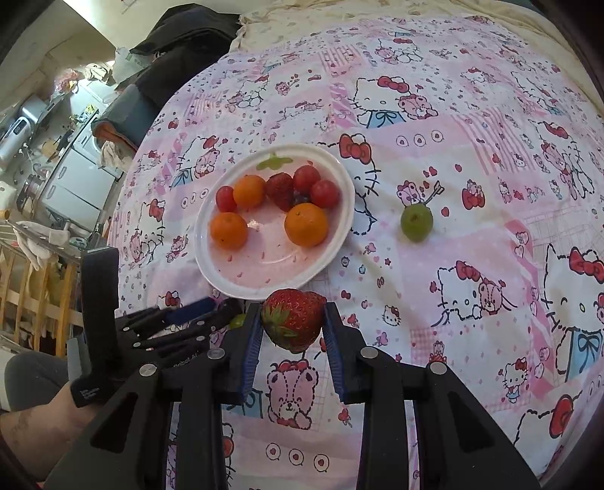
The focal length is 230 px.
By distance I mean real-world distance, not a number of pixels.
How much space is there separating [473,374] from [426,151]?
21.9 cm

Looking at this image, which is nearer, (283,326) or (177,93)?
(283,326)

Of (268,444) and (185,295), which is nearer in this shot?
(268,444)

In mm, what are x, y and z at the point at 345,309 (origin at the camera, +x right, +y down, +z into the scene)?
(47, 52, 199)

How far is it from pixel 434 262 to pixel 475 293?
0.046m

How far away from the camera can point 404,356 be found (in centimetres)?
15.3

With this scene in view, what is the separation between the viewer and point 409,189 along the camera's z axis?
20.9cm

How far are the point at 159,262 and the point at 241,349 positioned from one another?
11.31 inches

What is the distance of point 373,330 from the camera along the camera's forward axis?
174 millimetres

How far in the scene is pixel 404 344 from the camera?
0.158 meters

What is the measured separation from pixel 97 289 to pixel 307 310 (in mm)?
128

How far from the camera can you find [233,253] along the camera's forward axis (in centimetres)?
27.5

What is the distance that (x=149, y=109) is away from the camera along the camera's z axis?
0.471 m

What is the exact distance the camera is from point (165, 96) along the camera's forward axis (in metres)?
0.505

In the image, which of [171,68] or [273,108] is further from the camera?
[171,68]

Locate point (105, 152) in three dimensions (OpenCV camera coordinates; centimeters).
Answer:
(-74.5, -39.1, 64.2)

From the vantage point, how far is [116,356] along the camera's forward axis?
0.113 meters

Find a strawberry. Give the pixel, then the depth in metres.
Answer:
(293, 319), 0.101 metres
